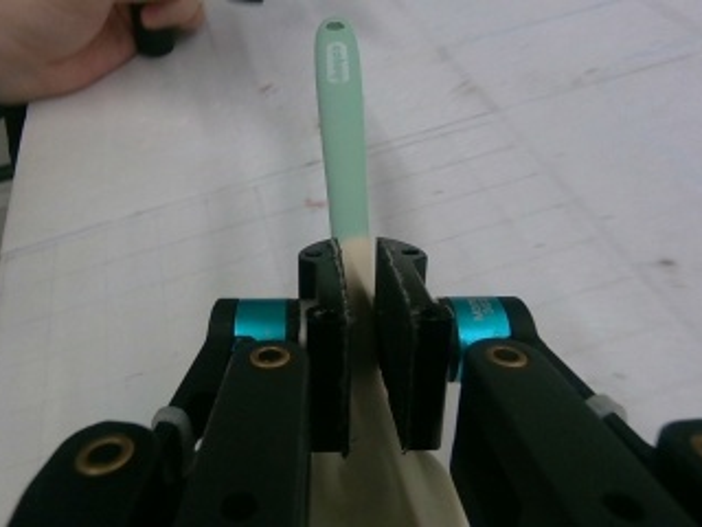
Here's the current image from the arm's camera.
depth reading for point column 95, row 372: 16.9 cm
depth to point column 652, row 422: 15.0 cm
nearest to cam (the utensil at column 341, row 132|point column 137, row 244): the utensil at column 341, row 132
